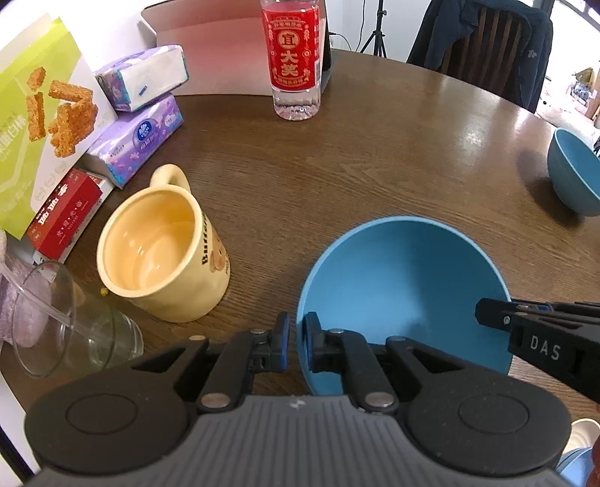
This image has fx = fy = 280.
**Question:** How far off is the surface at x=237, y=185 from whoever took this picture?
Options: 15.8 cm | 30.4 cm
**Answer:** 30.4 cm

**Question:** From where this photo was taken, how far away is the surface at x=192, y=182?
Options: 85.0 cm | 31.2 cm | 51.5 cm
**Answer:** 31.2 cm

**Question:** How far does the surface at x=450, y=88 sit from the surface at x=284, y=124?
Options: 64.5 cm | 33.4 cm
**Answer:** 33.4 cm

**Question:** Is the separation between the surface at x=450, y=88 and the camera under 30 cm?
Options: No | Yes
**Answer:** No

